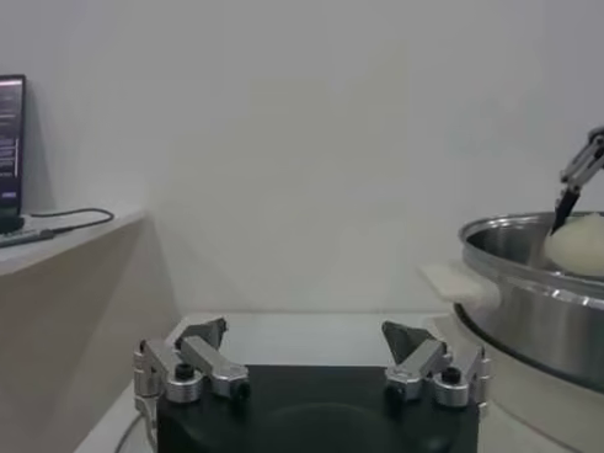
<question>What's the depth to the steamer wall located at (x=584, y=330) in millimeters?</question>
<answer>around 272 millimeters</answer>
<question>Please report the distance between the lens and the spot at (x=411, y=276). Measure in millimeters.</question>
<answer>around 722 millimeters</answer>
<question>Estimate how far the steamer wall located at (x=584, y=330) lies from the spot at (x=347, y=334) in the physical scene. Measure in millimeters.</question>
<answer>around 415 millimeters</answer>
